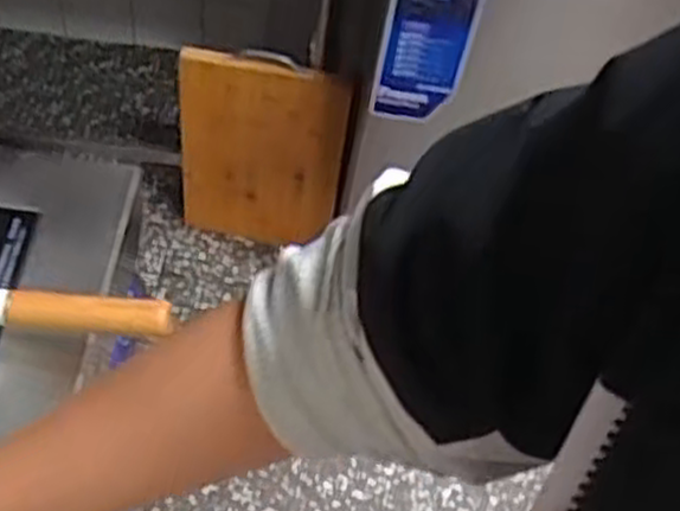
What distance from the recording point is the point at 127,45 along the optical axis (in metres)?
2.025

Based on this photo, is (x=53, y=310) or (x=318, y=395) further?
(x=53, y=310)

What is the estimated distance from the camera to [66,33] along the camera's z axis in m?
1.966

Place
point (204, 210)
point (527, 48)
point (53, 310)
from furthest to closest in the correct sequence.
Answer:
point (204, 210) > point (527, 48) > point (53, 310)

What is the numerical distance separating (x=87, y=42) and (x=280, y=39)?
1.377ft

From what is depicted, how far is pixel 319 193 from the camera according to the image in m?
1.659

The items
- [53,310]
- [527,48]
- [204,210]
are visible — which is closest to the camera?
[53,310]

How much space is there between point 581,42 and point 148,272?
2.732 ft

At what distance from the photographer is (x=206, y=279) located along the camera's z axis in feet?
5.557

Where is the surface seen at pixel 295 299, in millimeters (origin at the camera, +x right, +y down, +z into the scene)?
(-18, 18, 372)

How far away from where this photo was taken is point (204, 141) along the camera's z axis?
63.12 inches

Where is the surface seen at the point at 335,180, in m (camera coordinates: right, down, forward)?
(-0.010, -0.128, 1.639)

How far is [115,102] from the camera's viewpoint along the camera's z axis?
1.904 meters

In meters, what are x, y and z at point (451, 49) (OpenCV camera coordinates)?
(0.146, -0.269, 1.273)

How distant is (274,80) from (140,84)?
1.929ft

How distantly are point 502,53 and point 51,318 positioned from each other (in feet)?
2.717

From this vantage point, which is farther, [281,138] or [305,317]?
[281,138]

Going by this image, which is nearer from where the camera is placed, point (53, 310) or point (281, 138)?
point (53, 310)

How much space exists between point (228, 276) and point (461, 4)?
70.9 cm

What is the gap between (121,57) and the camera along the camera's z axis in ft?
6.530

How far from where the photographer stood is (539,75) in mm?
1350

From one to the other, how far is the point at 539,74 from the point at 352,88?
0.973ft

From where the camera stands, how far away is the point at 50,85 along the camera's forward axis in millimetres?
1840
